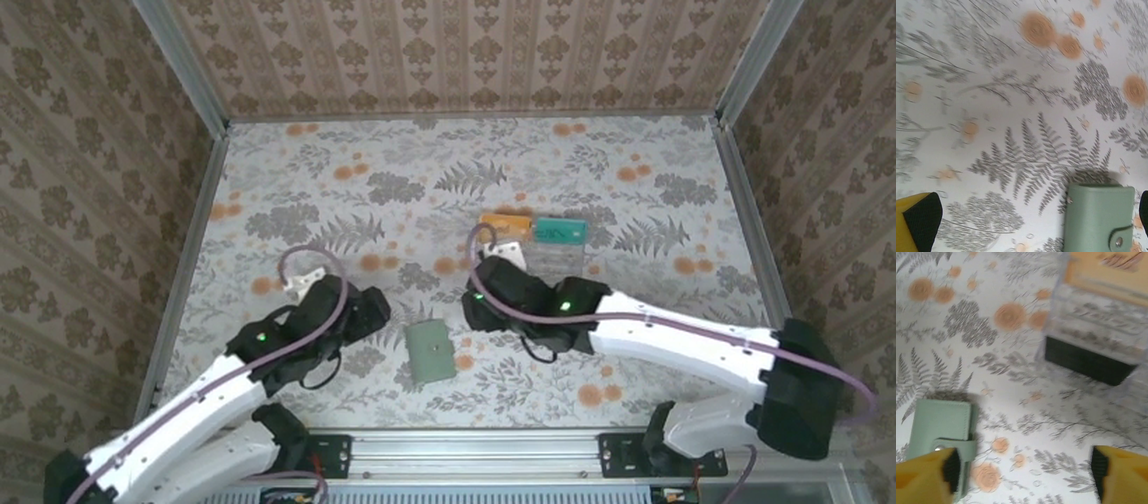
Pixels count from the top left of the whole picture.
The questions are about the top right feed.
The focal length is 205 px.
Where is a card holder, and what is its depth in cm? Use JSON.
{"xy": [1100, 217], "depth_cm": 19.8}
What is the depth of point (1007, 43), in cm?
20.9
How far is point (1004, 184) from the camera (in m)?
0.19
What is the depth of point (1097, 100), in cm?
24.2
